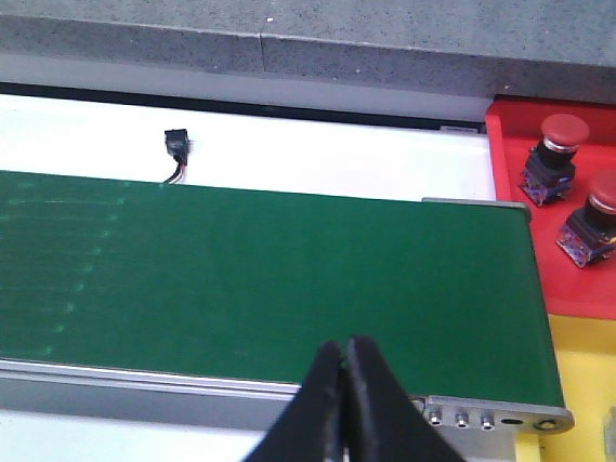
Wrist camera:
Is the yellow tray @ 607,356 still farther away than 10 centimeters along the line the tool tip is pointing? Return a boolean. true
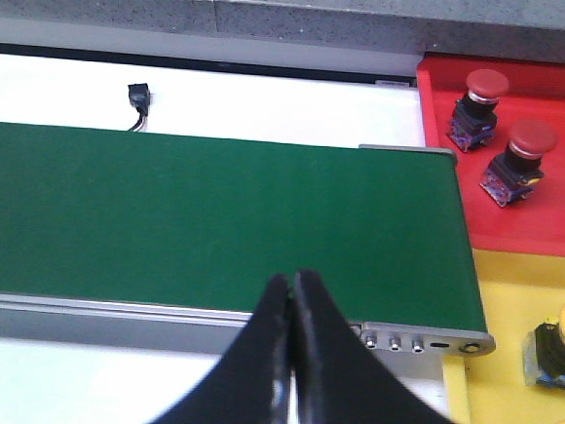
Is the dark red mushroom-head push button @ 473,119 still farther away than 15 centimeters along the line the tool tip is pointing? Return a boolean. true
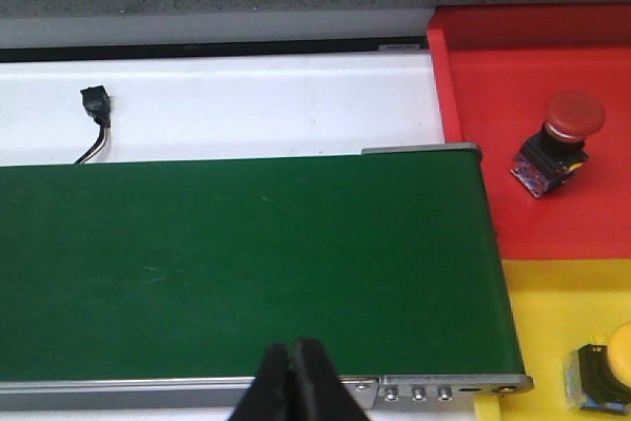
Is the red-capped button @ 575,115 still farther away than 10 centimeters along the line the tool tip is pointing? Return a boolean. true
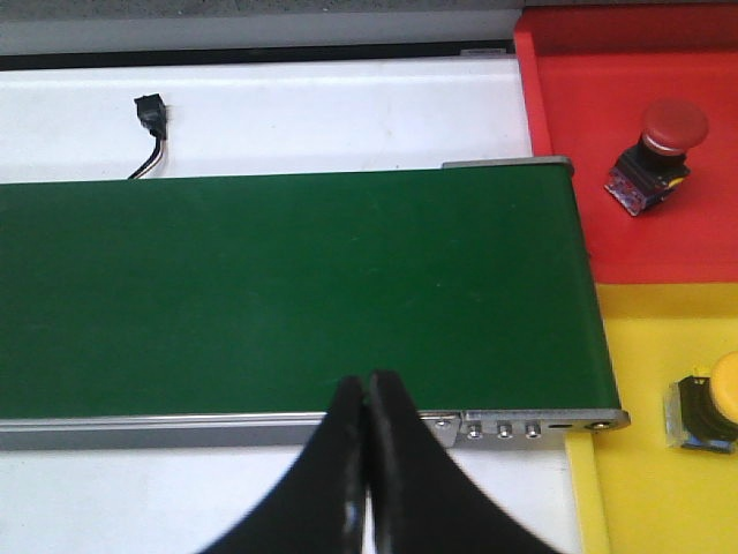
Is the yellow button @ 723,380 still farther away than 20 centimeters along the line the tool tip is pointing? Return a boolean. false
